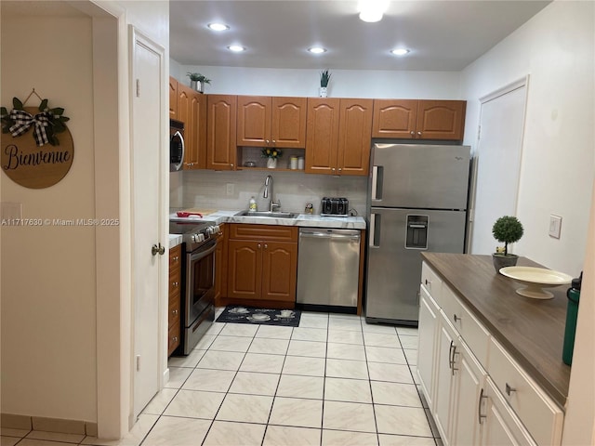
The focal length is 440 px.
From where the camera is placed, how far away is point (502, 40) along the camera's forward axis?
133 inches

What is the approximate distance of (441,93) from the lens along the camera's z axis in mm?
4621

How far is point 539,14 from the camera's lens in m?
2.77

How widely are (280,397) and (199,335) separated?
1.02 meters

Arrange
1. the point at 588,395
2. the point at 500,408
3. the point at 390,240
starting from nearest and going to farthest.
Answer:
the point at 588,395, the point at 500,408, the point at 390,240

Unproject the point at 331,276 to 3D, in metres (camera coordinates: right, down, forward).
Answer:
(0.33, 0.52, 4.30)

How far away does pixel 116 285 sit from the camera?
7.10 ft

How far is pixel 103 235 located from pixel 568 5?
8.99 ft

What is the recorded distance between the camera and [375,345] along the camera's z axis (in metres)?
3.64

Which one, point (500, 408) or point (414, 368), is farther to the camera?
point (414, 368)

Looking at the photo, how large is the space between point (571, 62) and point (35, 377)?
325 cm

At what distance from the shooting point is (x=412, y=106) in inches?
170

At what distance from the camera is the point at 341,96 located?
470 cm

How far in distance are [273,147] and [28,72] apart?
2.67 meters

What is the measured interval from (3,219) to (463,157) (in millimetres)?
3386

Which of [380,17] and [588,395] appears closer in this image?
[588,395]

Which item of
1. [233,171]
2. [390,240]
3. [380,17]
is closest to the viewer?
[380,17]

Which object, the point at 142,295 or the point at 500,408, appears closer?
the point at 500,408

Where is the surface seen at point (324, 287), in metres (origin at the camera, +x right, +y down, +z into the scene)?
(0.27, 0.63, 4.32)

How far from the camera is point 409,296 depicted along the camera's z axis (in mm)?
4074

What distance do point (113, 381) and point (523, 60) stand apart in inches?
125

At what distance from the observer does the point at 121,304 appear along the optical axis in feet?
7.15

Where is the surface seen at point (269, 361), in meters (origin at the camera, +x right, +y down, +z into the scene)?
(-0.21, 1.01, 3.22)
